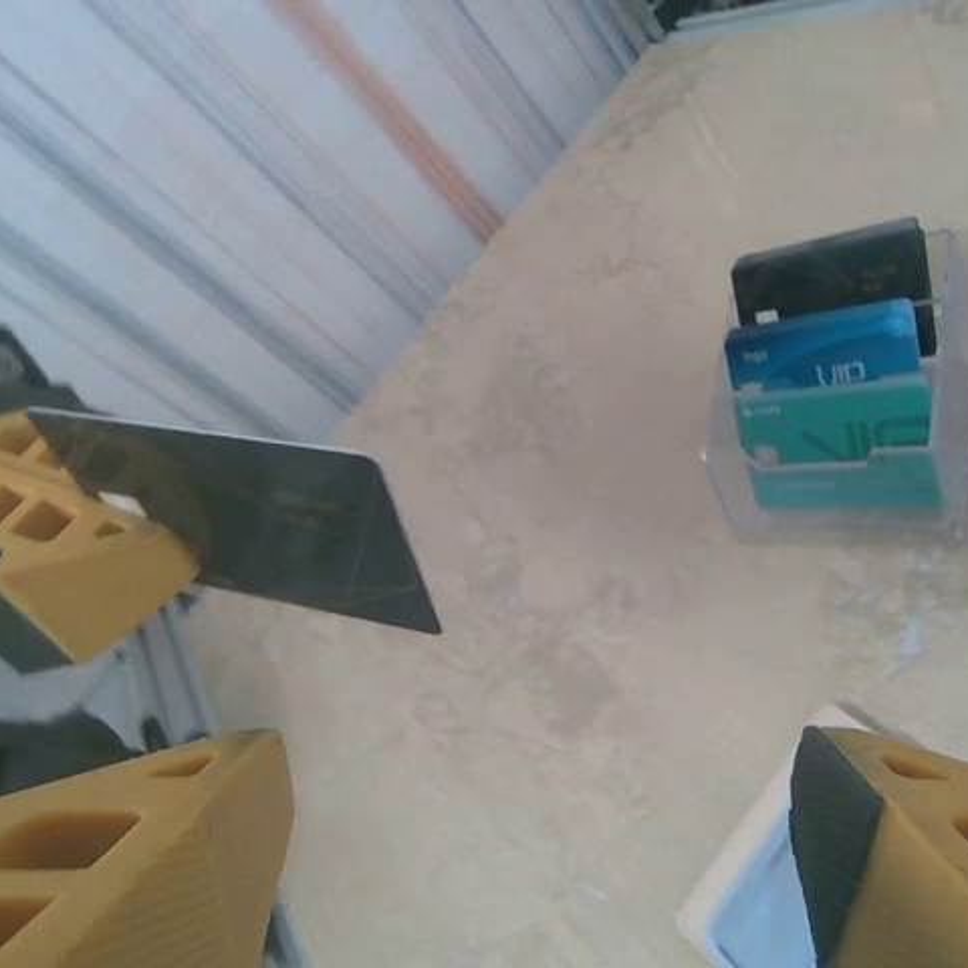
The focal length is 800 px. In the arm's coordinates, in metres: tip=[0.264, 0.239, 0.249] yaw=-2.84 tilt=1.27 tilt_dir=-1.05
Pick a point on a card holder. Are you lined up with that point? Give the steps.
Card holder: at (848, 464)
Where the gripper would land if it went straight down: below the picture
Gap right in the picture ≈ 0.020 m
Gap up in the picture ≈ 0.188 m
Picture right, in the arm's axes = (cos(yaw), sin(yaw)) = (cos(-2.84), sin(-2.84)) = (-0.955, -0.297)
Picture up, in the arm's axes = (-sin(yaw), cos(yaw)) = (0.297, -0.955)
Move = gap right × picture right + gap up × picture up = 0.020 × (-0.955, -0.297) + 0.188 × (0.297, -0.955) = (0.037, -0.185) m
Goal = tip + move = (0.264, 0.239) + (0.037, -0.185) = (0.301, 0.054) m
Length of the move = √(0.037² + (-0.185)²) = 0.189 m
Lined up (within 0.02 m)? 0.189 ≥ 0.02, so no
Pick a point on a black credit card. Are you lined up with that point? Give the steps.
Black credit card: at (874, 263)
Where the gripper would land if it went straight down: below the picture
Gap right in the picture ≈ 0.060 m
Gap up in the picture ≈ 0.264 m
Picture right, in the arm's axes = (cos(yaw), sin(yaw)) = (cos(-2.84), sin(-2.84)) = (-0.955, -0.297)
Picture up, in the arm's axes = (-sin(yaw), cos(yaw)) = (0.297, -0.955)
Move = gap right × picture right + gap up × picture up = 0.060 × (-0.955, -0.297) + 0.264 × (0.297, -0.955) = (0.021, -0.270) m
Goal = tip + move = (0.264, 0.239) + (0.021, -0.270) = (0.285, -0.031) m
Length of the move = √(0.021² + (-0.270)²) = 0.271 m
Lined up (within 0.02 m)? 0.271 ≥ 0.02, so no
